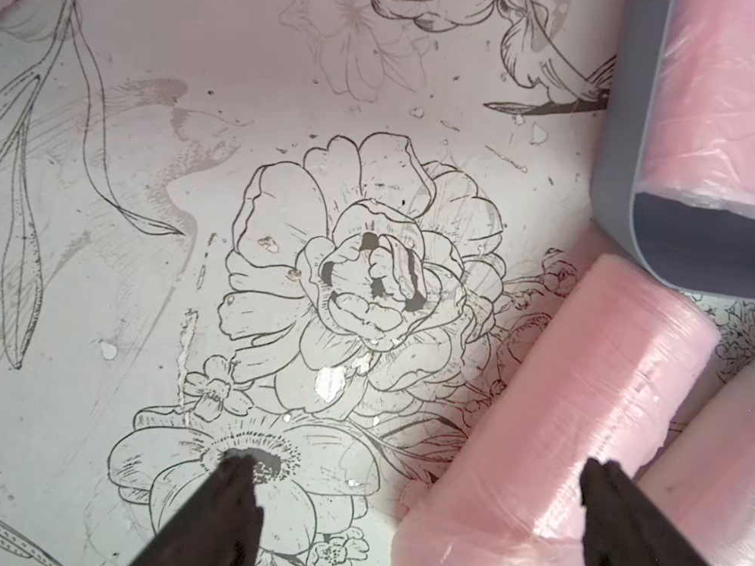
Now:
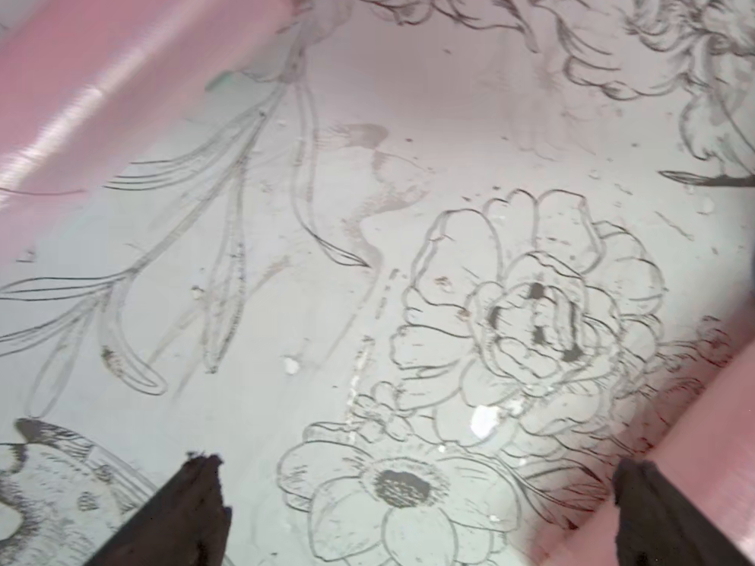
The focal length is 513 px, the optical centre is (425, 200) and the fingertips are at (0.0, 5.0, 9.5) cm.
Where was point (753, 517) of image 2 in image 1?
[582, 441]
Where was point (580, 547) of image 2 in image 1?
[434, 498]
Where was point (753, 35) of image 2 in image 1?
out of view
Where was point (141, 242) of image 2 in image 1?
out of view
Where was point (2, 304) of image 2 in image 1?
out of view
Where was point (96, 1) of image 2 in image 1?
out of view
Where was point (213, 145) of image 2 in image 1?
out of view
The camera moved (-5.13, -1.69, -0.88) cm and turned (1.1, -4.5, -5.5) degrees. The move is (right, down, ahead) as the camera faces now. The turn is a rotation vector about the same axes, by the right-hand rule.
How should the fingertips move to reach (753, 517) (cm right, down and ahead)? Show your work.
Same point in image 1: (582, 441)
Lens distortion: small
With the camera's turn undone = (582, 441) rotated by (-1.1, 4.5, 5.5) degrees = (603, 476)
Parallax in x = 603 - 753 = -150 px
Pixels from centre = 603 - 425 = 178 px
Depth = (focal length * move right - pixels from centre * move ahead) / parallax = (513 * (-5.13) - 178 * (-0.88)) / (-150) = (-2631.69 - (-156.64)) / (-150) = -2475.05 / (-150) = 16.5 cm
Right of the camera ~ 10.6 cm
Down from the camera ~ 9.6 cm
Offset = (right, down, depth) - fingertips = (10.6, 9.6, 16.5) - (0.0, 5.0, 9.5) = (10.6, 4.6, 7.0) cm
Between the fingers? no
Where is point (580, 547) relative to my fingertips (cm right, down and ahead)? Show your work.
Same point in image 1: (434, 498)
Lens distortion: small
With the camera's turn undone = (434, 498) rotated by (-1.1, 4.5, 5.5) degrees = (445, 513)
Parallax in x = 445 - 580 = -135 px
Pixels from centre = 445 - 425 = 20 px
Depth = (focal length * move right - pixels from centre * move ahead) / parallax = (513 * (-5.13) - 20 * (-0.88)) / (-135) = (-2631.69 - (-17.6)) / (-135) = -2614.09 / (-135) = 19.4 cm
Right of the camera ~ 5.9 cm
Down from the camera ~ 12.4 cm
Offset = (right, down, depth) - fingertips = (5.9, 12.4, 19.4) - (0.0, 5.0, 9.5) = (5.9, 7.4, 9.9) cm
Between the fingers? no
